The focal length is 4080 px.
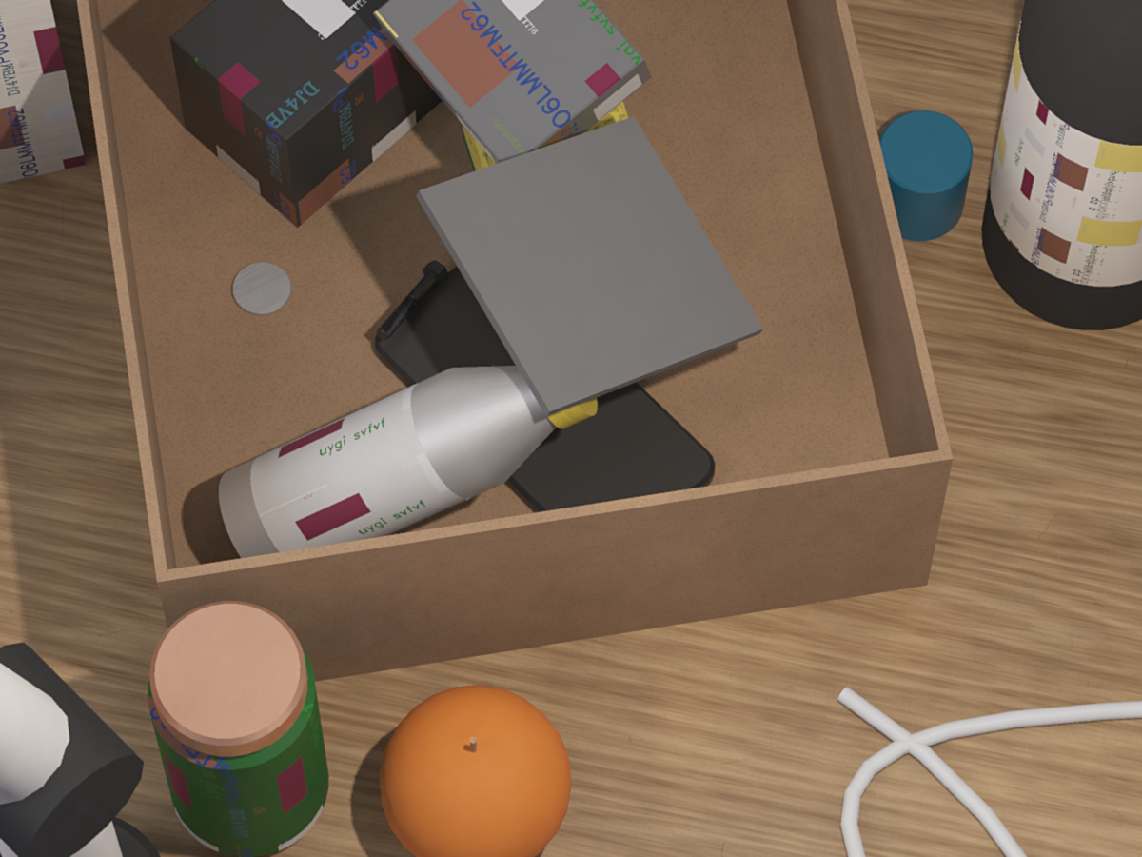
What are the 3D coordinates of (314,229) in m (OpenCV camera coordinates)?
(-0.107, -0.083, 1.702)

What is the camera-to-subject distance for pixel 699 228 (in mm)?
1606

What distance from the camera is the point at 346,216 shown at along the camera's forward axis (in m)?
1.705

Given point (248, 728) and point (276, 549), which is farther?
point (276, 549)

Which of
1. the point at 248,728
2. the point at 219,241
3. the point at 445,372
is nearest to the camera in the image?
the point at 248,728

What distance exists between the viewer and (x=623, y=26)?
174.5 cm

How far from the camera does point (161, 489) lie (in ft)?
5.220

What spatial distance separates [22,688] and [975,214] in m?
0.535

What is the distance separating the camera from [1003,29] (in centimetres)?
174.7

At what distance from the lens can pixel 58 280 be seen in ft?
5.562

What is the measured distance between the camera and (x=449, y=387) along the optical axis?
1.570m

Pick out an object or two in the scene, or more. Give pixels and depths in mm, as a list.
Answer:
- bottle [389, 462]: 1572 mm
- box [517, 66]: 1617 mm

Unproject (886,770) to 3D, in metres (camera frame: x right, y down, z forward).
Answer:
(0.124, 0.134, 1.602)

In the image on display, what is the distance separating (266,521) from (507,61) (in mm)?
206

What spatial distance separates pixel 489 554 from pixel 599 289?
11.7 centimetres

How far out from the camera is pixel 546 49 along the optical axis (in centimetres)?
161.7

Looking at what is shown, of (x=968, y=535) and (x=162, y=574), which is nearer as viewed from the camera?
(x=162, y=574)

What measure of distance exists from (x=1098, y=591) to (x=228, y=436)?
0.357m
